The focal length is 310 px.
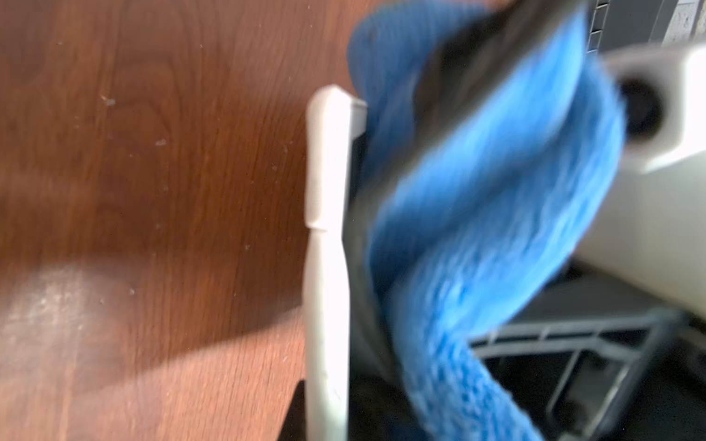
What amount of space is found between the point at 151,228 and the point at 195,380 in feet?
0.264

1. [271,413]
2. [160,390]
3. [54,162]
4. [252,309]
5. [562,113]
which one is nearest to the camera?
[562,113]

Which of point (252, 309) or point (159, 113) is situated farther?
point (252, 309)

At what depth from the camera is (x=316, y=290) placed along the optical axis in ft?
0.208

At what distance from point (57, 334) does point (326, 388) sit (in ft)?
0.342

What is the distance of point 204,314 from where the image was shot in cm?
15.0

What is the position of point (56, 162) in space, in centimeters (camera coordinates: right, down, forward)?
(-9.3, -1.7, 9.0)

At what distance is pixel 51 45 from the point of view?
0.273ft

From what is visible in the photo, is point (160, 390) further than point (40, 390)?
Yes

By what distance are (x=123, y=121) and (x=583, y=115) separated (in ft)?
0.429

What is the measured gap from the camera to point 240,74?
0.443 feet

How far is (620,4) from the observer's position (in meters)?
0.421

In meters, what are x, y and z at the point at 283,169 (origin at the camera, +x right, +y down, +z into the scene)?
(-0.039, -0.026, 0.169)

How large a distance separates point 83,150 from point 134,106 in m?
0.022

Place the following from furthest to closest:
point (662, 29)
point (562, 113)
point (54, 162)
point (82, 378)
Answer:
point (662, 29)
point (82, 378)
point (54, 162)
point (562, 113)

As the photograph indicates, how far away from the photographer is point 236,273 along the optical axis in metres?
0.160

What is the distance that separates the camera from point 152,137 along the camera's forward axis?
4.39 inches

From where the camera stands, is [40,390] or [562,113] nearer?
[562,113]

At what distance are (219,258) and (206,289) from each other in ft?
0.048

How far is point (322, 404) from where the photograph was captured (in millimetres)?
63

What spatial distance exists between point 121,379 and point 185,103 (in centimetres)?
10.9

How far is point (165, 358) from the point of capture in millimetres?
138

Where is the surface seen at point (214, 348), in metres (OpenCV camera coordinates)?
(-0.073, 0.062, 0.160)
